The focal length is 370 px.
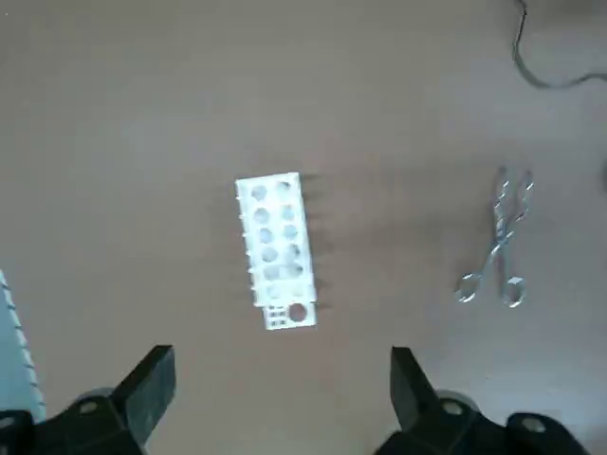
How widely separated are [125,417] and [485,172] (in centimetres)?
60.4

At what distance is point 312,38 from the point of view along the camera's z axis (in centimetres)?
55.1

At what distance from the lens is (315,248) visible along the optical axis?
61.9 centimetres

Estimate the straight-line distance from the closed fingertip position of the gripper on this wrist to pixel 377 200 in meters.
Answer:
0.47

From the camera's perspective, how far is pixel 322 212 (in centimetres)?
60.6

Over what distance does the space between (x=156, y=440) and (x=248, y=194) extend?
0.54 meters

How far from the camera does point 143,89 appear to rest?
1.883 feet

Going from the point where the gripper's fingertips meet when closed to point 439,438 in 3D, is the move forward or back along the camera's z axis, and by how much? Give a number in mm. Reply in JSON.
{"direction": "back", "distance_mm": 72}

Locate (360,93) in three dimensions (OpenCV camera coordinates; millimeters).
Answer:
(86, -215, 565)

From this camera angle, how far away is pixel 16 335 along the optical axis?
2.197 feet

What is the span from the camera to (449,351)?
65.0 cm

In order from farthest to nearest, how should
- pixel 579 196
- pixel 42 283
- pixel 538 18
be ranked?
1. pixel 42 283
2. pixel 579 196
3. pixel 538 18

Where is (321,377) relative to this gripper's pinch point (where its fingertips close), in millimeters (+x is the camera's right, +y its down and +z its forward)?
(37, 214, 513)

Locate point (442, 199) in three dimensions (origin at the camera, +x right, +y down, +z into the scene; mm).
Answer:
(222, -54, 595)

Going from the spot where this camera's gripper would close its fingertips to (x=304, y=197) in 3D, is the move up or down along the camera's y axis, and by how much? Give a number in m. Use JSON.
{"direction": "up", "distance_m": 0.108}

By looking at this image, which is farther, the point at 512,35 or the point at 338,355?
the point at 338,355

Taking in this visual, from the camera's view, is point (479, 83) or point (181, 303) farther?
point (181, 303)

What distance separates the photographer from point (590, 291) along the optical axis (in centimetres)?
61.9

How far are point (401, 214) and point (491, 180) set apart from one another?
0.15m

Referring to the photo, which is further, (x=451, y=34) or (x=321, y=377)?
(x=321, y=377)

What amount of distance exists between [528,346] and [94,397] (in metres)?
0.72

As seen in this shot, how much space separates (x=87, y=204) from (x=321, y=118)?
41.5 centimetres

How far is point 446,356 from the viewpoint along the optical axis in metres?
0.65

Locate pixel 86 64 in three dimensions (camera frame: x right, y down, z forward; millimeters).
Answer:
(-340, -262, 569)

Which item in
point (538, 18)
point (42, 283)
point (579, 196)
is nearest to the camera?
point (538, 18)

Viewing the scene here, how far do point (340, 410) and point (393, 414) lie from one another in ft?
0.32

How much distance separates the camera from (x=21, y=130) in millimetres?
593
